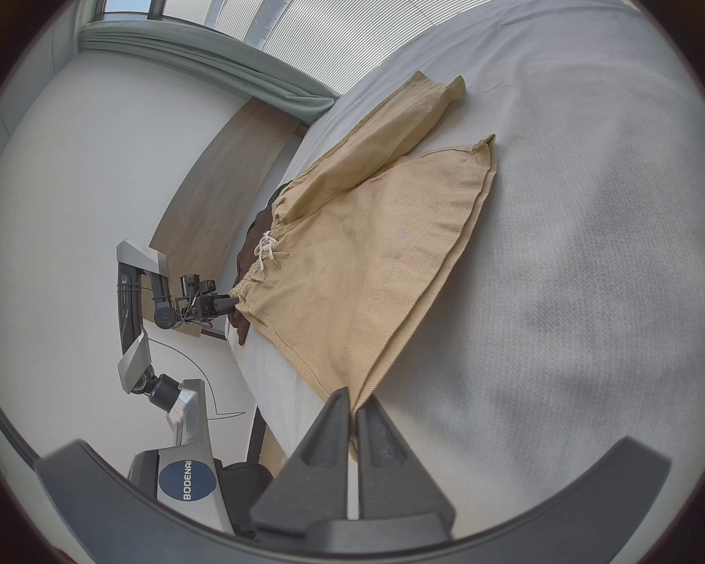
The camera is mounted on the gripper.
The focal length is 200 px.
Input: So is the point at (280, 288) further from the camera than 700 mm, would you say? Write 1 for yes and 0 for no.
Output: 0
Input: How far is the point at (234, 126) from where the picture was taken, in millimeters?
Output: The range from the camera to the point at (234, 126) is 901 mm.
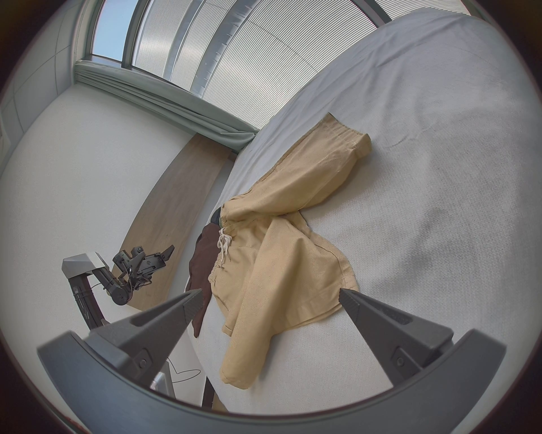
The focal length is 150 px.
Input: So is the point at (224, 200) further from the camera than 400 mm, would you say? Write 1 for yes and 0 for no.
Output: 1
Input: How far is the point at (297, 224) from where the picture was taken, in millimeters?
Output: The range from the camera to the point at (297, 224) is 231 mm.
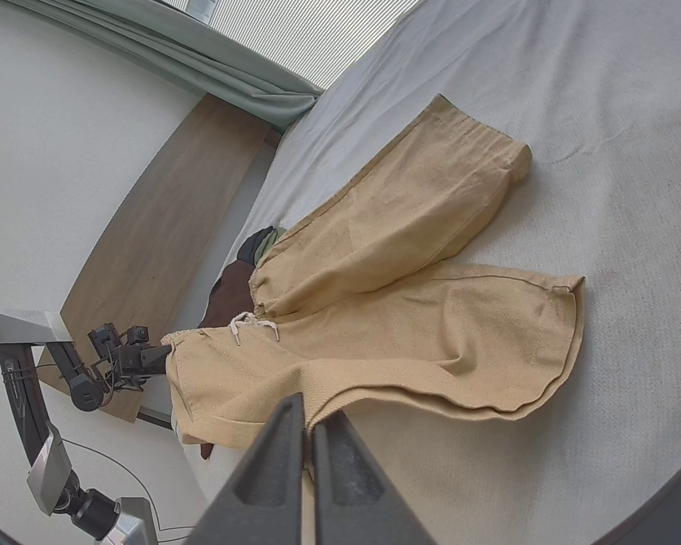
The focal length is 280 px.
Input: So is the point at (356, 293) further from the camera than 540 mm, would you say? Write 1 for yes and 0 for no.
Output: 0
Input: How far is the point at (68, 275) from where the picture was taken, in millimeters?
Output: The range from the camera to the point at (68, 275) is 709 mm.
